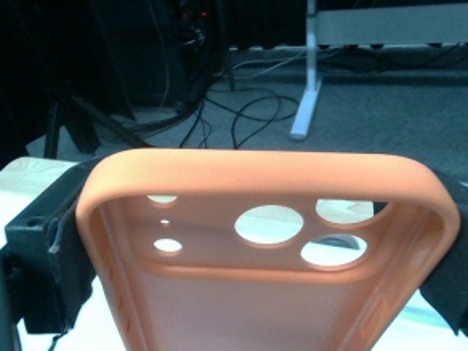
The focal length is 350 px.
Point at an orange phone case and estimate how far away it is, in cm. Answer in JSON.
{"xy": [217, 290], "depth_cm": 9.3}
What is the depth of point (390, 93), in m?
1.595
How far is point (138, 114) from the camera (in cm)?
177.3
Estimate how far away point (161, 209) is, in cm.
7.9
